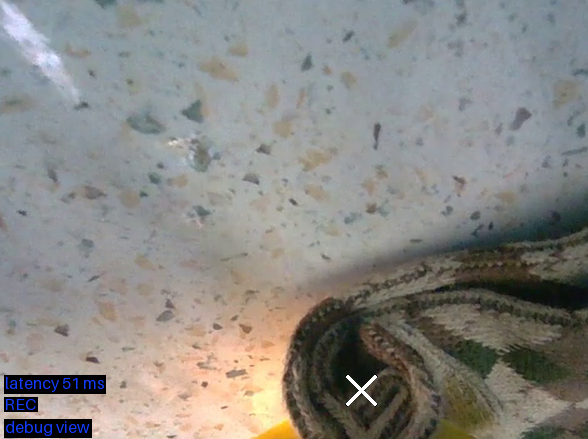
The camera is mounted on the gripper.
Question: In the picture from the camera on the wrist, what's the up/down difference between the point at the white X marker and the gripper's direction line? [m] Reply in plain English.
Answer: The TCP, moving up or down in the tool frame to center on the point at the white X marker, needs to go 0.010 meters up.

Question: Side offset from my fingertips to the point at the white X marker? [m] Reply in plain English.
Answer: The lateral offset of the point at the white X marker from the gripper fingertips is 0.001 meters left.

